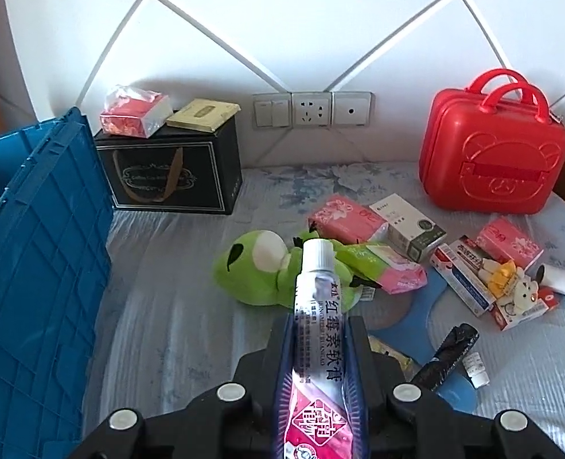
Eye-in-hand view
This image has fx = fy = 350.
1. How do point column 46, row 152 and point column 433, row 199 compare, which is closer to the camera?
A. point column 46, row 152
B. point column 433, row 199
A
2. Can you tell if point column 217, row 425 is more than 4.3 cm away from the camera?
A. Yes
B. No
A
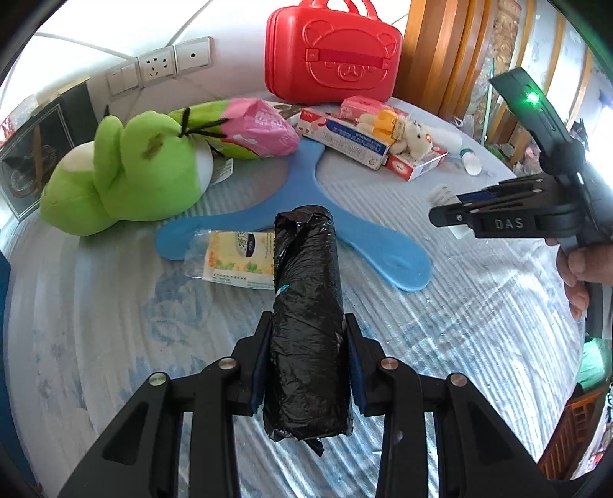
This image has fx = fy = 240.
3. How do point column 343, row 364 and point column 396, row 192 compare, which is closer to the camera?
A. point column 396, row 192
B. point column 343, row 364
B
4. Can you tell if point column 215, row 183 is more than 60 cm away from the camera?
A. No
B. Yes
A
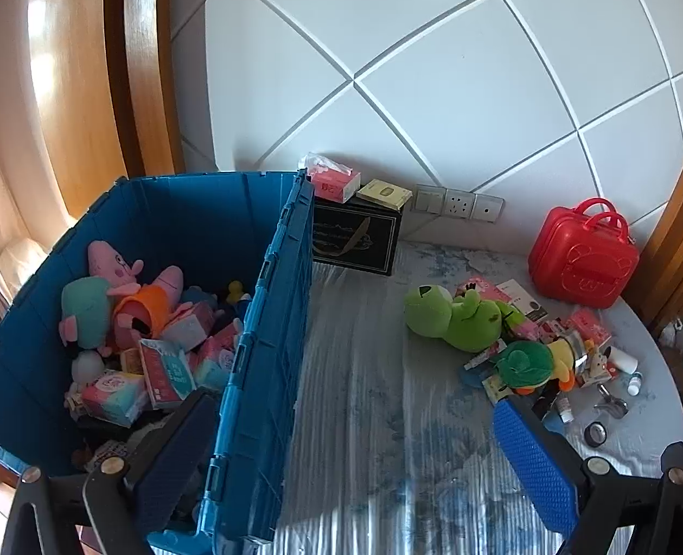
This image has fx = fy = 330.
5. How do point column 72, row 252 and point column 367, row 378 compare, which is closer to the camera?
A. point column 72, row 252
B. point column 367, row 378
A
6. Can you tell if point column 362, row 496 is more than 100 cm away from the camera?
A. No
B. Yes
A
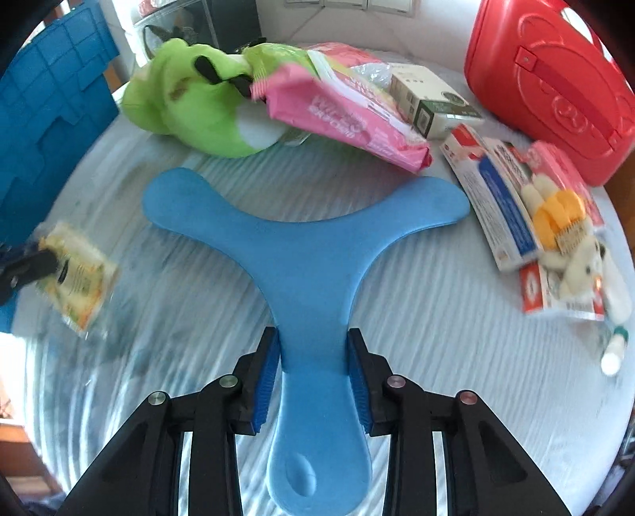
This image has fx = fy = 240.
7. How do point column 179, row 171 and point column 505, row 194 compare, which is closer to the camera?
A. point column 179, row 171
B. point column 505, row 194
B
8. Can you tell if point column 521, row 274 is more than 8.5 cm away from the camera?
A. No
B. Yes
B
